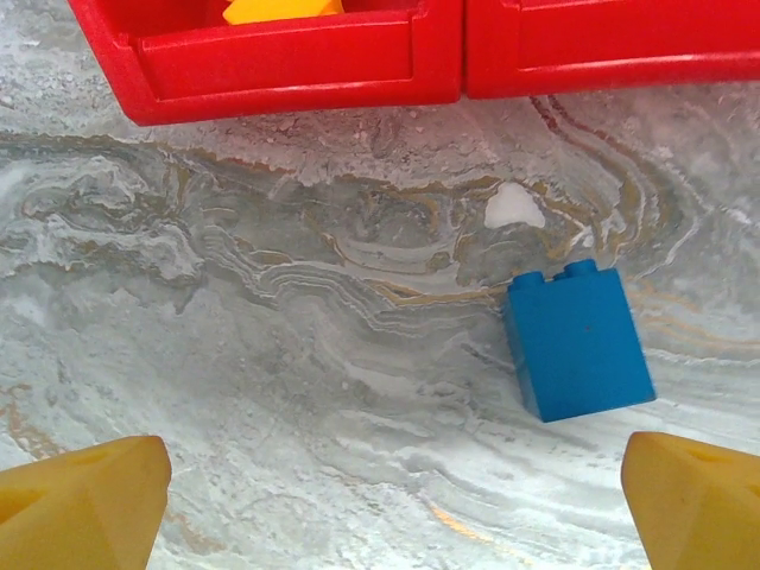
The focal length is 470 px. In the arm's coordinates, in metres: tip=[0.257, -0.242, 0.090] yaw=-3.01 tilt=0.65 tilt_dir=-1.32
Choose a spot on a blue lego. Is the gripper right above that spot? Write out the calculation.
Blue lego: pixel (568, 323)
Going straight down, the gripper lands at: (412, 425)
Gap right in the image: about 0.047 m
Gap up in the image: about 0.032 m
Image right, in the arm's axes = (cos(yaw), sin(yaw)) = (cos(-3.01), sin(-3.01)) = (-0.991, -0.131)
Image up, in the arm's axes = (-sin(yaw), cos(yaw)) = (0.131, -0.991)
Move = gap right * image right + gap up * image up = 0.047 * (-0.991, -0.131) + 0.032 * (0.131, -0.991) = (-0.042, -0.038) m
New position = tip + move = (0.257, -0.242) + (-0.042, -0.038) = (0.215, -0.280) m
Distance to move = sqrt((-0.042)^2 + (-0.038)^2) = 0.057 m
Lined up (within 0.02 m)? 0.057 >= 0.02, so no
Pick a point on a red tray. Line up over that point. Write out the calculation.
Red tray: pixel (178, 65)
Going straight down, the gripper lands at: (412, 425)
Gap right in the image: about -0.073 m
Gap up in the image: about 0.119 m
Image right, in the arm's axes = (cos(yaw), sin(yaw)) = (cos(-3.01), sin(-3.01)) = (-0.991, -0.131)
Image up, in the arm's axes = (-sin(yaw), cos(yaw)) = (0.131, -0.991)
Move = gap right * image right + gap up * image up = -0.073 * (-0.991, -0.131) + 0.119 * (0.131, -0.991) = (0.088, -0.108) m
New position = tip + move = (0.257, -0.242) + (0.088, -0.108) = (0.345, -0.350) m
Distance to move = sqrt(0.088^2 + (-0.108)^2) = 0.139 m
Lined up before the move (within 0.02 m)? 0.139 >= 0.02, so no
